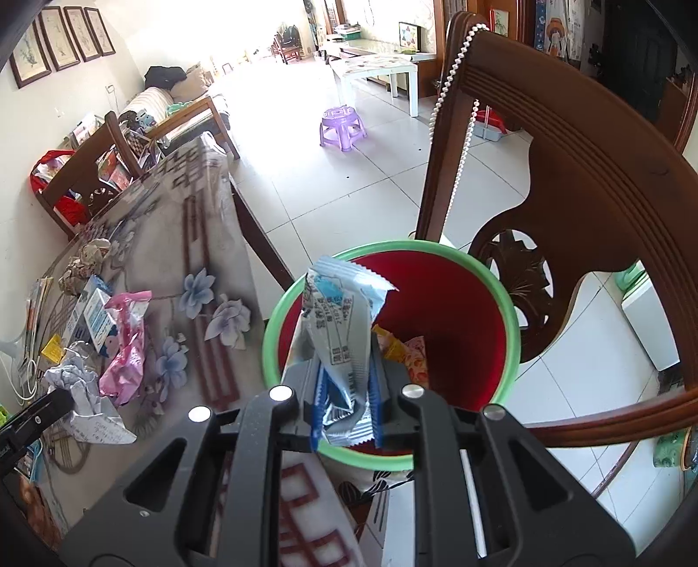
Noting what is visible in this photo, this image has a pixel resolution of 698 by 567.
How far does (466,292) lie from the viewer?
0.279m

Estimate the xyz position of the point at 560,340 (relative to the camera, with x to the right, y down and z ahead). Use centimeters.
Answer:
(85.8, 27.1, 80.1)

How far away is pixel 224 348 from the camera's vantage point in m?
0.234

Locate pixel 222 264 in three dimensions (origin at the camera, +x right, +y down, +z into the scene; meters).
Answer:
(-0.147, -0.011, 0.295)

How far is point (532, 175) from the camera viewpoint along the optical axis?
19.1 centimetres

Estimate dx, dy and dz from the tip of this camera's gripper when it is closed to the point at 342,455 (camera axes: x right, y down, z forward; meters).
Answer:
(-0.005, 0.106, 0.046)

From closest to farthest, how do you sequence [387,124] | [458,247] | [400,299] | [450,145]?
1. [450,145]
2. [400,299]
3. [458,247]
4. [387,124]

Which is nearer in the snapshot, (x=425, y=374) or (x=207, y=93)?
(x=425, y=374)

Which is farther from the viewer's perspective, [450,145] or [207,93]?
[207,93]

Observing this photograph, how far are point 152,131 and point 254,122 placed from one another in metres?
1.071

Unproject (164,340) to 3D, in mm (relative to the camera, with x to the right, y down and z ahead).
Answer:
(-211, 77, 252)

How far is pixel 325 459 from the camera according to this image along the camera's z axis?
0.364m

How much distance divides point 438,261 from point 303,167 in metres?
1.486

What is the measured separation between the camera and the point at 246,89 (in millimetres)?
2946

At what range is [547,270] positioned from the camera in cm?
21.0

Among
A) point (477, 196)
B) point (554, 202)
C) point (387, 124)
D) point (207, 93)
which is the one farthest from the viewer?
point (207, 93)

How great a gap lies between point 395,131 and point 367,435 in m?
1.898

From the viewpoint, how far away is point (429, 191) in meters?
0.349

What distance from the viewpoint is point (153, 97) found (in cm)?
159.1

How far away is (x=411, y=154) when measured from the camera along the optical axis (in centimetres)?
149.2

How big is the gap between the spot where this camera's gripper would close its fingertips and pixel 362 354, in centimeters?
3.5

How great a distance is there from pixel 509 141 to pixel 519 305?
180.4 cm

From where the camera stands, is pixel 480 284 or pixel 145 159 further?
pixel 145 159

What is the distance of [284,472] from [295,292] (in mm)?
182

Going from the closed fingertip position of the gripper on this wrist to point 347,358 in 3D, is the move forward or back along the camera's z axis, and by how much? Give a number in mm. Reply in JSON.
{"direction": "back", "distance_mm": 35}

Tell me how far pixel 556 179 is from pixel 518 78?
0.097m

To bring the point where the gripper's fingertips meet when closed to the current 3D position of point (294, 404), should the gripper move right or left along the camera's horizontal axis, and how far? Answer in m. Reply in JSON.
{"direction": "left", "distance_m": 0.017}
